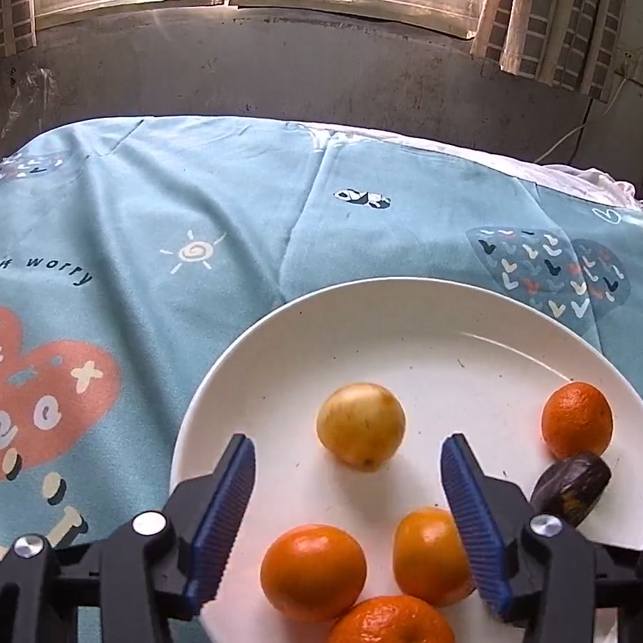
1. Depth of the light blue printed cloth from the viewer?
Around 217mm.
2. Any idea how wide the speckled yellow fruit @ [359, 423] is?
Somewhere near 37mm.
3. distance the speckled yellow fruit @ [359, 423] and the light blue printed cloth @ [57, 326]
They're about 189mm apart.
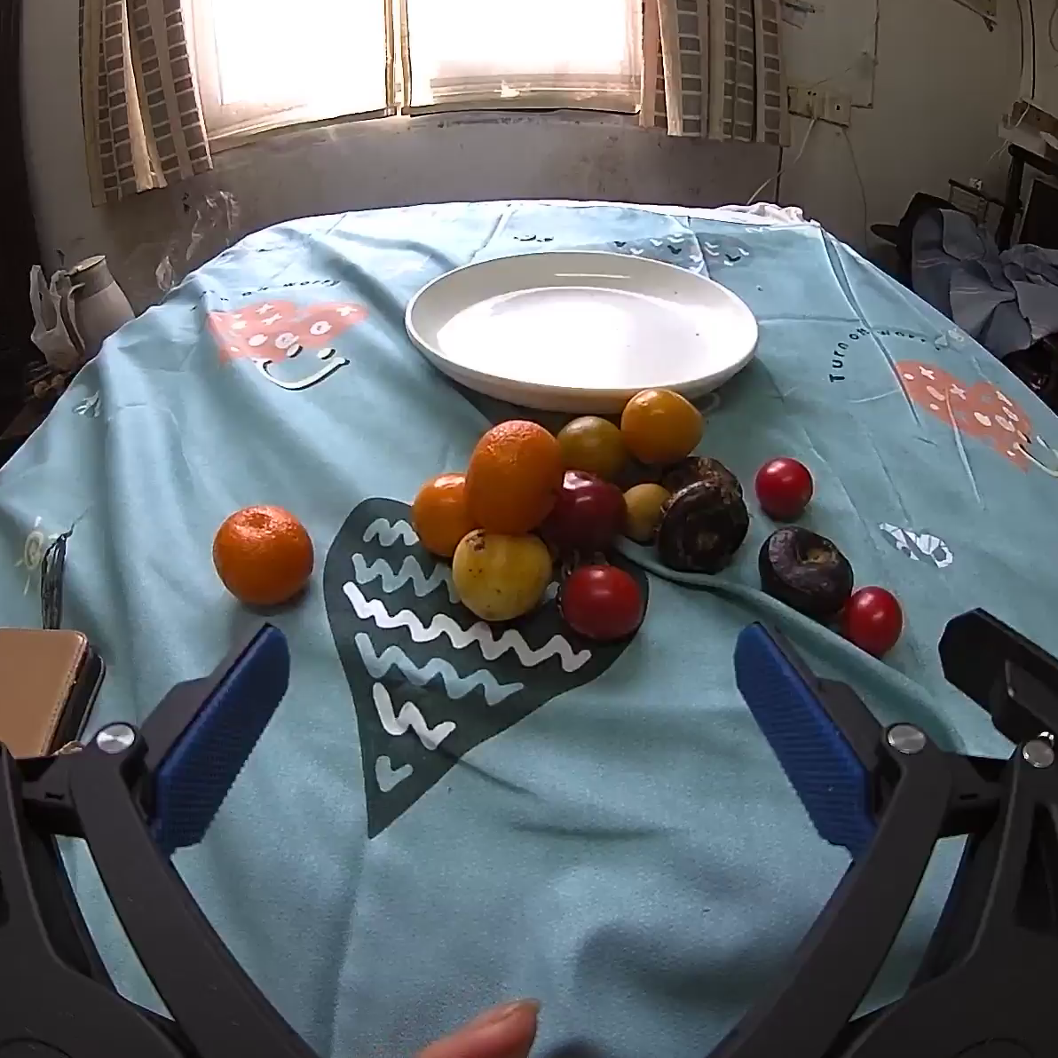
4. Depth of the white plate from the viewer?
Around 410mm.
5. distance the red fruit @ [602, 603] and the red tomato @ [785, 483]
They're about 122mm apart.
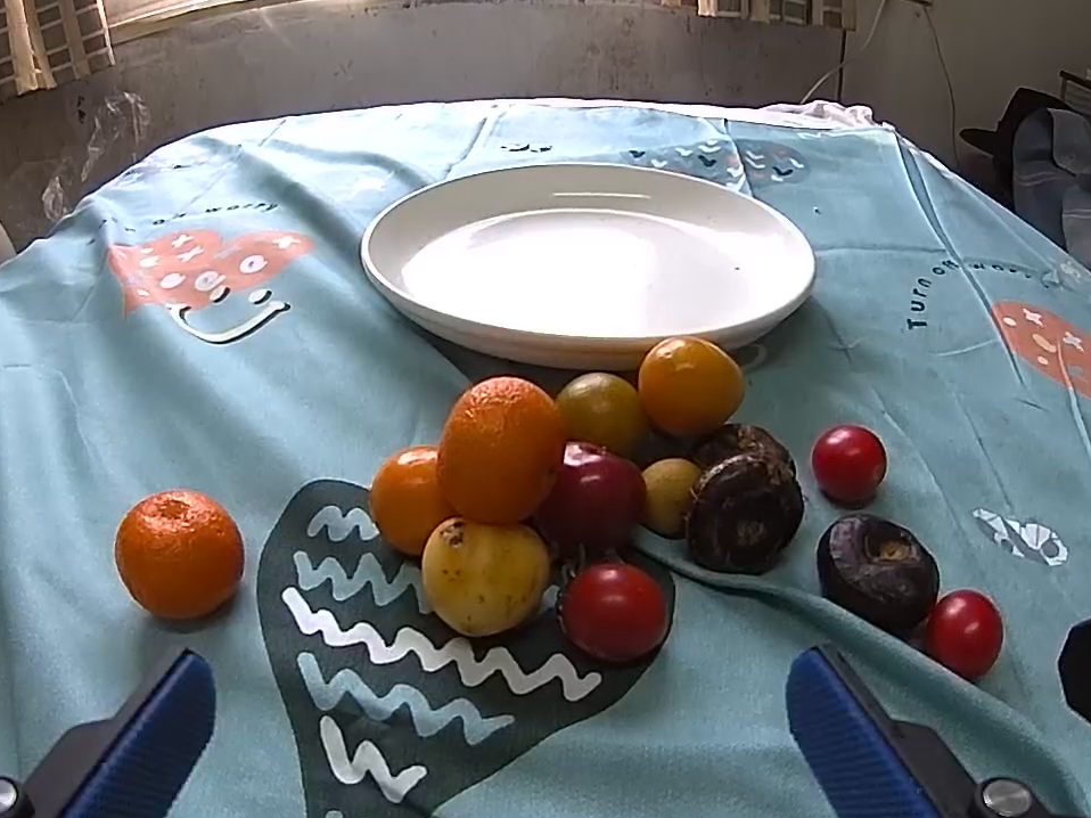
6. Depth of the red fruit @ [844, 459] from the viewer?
Around 250mm.
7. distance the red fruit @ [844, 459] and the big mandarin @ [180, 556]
They're about 244mm apart.
